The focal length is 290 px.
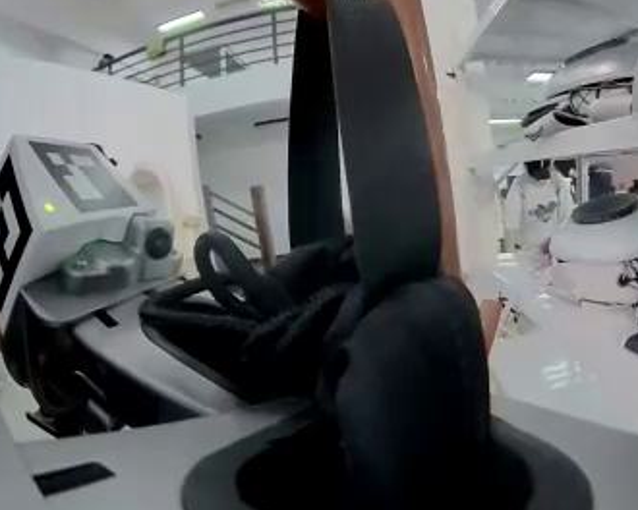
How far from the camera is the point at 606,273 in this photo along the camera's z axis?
0.49 metres

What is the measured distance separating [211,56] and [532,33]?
4.97 meters

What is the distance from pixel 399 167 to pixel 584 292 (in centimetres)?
79.5

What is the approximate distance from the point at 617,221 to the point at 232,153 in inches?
203.63

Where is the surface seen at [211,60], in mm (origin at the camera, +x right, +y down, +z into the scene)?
(-1837, -3043, 4199)

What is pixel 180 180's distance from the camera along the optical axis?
2.45m

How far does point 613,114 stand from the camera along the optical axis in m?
0.29

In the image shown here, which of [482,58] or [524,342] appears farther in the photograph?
[482,58]

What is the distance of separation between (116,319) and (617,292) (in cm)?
87.1

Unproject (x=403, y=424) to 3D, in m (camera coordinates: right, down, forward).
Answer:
(0.019, 0.042, 0.065)

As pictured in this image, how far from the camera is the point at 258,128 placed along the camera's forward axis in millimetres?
4762

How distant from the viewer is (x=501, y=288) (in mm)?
894

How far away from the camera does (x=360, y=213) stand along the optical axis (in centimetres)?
7.9

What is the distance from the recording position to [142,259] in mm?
160

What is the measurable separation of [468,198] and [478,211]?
0.267 feet

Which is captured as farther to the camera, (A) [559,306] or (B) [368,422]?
(A) [559,306]

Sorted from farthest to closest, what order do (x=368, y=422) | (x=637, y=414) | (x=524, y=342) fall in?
1. (x=524, y=342)
2. (x=637, y=414)
3. (x=368, y=422)

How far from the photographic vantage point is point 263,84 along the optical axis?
3.86 meters

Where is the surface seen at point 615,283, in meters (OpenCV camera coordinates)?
(0.691, 0.076, 0.473)

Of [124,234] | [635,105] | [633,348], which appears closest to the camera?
[124,234]

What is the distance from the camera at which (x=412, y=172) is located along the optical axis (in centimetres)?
7.8

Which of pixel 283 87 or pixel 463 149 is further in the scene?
pixel 283 87

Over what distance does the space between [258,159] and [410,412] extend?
16.913 ft
